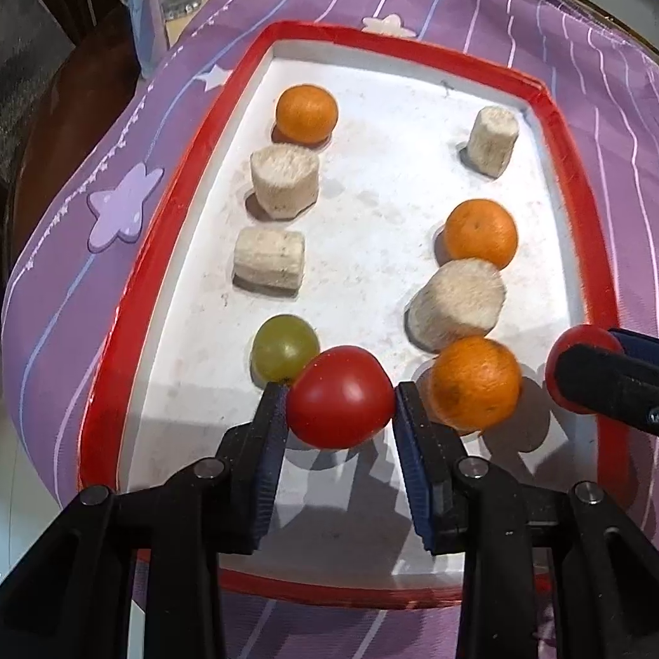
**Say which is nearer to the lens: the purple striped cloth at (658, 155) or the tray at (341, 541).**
The tray

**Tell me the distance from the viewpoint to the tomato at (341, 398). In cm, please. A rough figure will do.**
11cm

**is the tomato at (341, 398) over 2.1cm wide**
Yes

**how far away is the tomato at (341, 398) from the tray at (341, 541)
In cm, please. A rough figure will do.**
7cm

